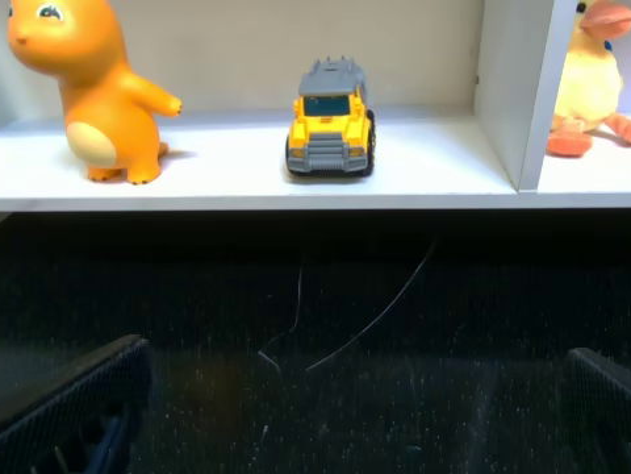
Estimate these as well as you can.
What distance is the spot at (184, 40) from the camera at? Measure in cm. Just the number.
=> 44.9
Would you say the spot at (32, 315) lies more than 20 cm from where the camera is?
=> yes
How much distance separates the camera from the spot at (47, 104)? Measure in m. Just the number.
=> 0.516
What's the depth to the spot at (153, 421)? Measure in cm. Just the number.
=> 26.5
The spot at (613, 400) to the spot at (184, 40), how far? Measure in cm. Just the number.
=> 48.1
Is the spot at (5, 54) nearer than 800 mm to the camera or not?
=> yes
